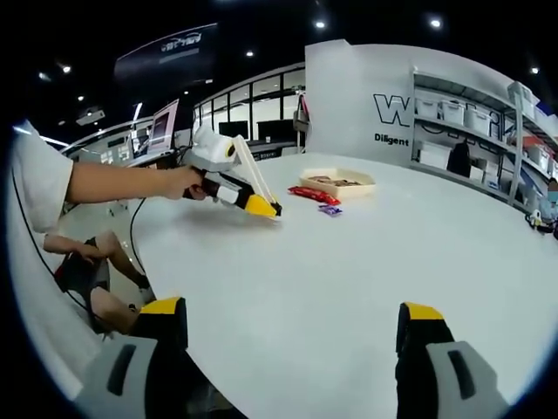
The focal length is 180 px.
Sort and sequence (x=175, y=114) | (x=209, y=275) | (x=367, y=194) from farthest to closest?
(x=175, y=114), (x=367, y=194), (x=209, y=275)

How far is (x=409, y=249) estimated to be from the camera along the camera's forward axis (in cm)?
23.4

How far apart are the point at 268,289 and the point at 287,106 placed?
3.966 m

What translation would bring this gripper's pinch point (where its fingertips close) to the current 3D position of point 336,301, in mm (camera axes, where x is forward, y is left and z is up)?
(38, -36, -26)

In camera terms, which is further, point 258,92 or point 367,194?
point 258,92

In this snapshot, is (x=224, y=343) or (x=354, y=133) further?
(x=354, y=133)

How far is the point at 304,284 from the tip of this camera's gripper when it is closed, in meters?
0.064

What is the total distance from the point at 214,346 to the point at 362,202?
393 mm

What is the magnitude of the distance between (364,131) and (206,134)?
272.1 cm

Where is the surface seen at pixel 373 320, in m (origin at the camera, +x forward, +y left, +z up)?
(0.139, -0.078, -0.094)

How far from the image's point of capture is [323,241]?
26.4cm

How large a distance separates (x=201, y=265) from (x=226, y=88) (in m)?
5.168

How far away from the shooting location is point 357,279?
19.1 centimetres

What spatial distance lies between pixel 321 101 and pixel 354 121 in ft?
2.045

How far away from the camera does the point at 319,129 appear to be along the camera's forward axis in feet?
8.716

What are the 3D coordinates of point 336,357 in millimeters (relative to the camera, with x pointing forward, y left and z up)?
(111, -37, -108)

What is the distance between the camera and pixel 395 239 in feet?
0.853

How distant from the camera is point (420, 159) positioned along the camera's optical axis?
5.360 ft

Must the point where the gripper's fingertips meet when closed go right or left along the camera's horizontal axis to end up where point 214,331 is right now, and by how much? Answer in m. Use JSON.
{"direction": "left", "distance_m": 0.077}

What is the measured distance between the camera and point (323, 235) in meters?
0.279

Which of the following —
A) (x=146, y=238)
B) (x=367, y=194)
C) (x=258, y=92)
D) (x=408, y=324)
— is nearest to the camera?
(x=408, y=324)

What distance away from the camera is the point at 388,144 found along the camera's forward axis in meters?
2.244

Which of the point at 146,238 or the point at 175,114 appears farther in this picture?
the point at 175,114

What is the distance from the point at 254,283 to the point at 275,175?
0.494 meters

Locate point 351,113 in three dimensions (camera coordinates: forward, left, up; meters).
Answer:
(2.325, -0.943, 1.597)

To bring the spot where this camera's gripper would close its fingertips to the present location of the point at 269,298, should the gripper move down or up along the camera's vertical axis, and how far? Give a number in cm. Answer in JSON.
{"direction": "down", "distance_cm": 2.3}

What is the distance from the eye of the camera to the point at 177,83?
565 mm
